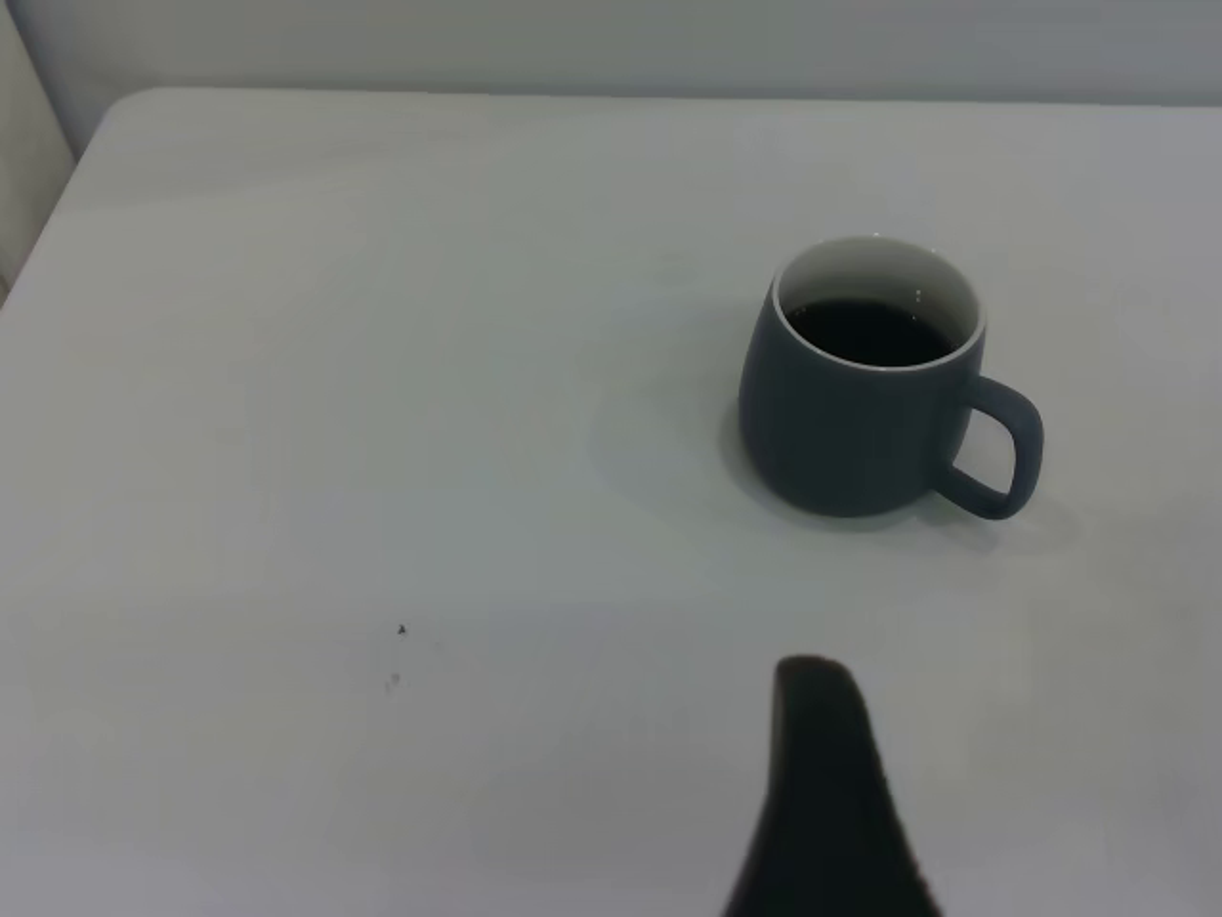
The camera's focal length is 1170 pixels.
The cup lands on which side, left or right, if the image is flipped top-to-bottom? Answer in JSON.
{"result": "right"}
If the cup were pushed directly toward the centre of the photo, which way would it move in the image, left or right? Answer in JSON.
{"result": "left"}
